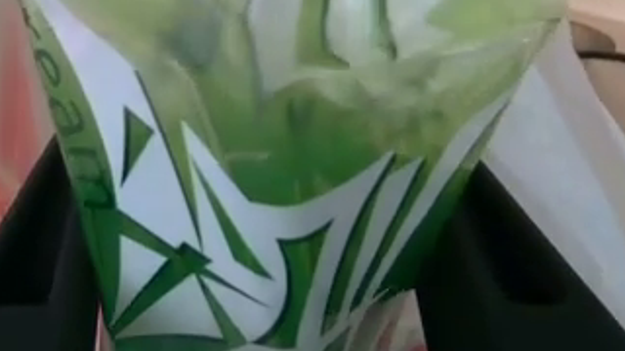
**Question:** Can you tell me whether the spot at (489,240) or the spot at (204,227) is closer to the camera?
**Answer:** the spot at (204,227)

**Question:** What depth does the camera see the spot at (40,279) at?
**Answer:** 84 millimetres

**Question:** Between the spot at (40,279) and the spot at (508,346), how far is it?
**Answer:** 60 millimetres

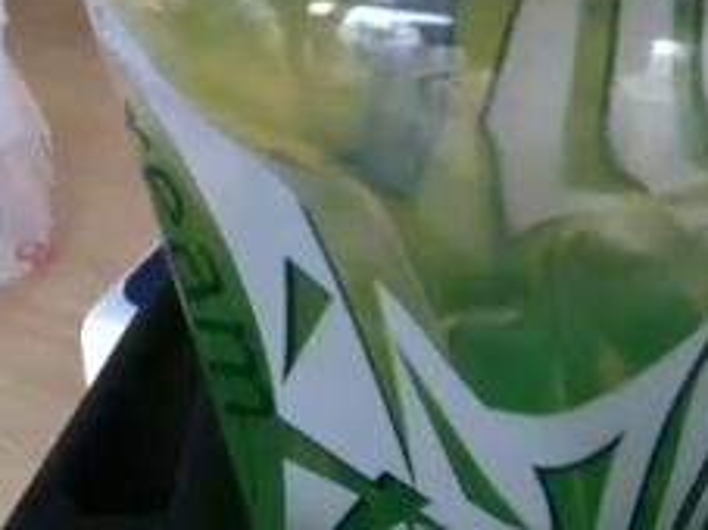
**Question:** Can you tell me whether the spot at (48,54) or the spot at (20,272) is closer to the camera?
**Answer:** the spot at (20,272)

**Question:** What depth does the camera see the spot at (82,297) at?
**Answer:** 405 millimetres

**Question:** Between the spot at (129,434) and the spot at (82,297), how far is it?
**Answer:** 326 millimetres

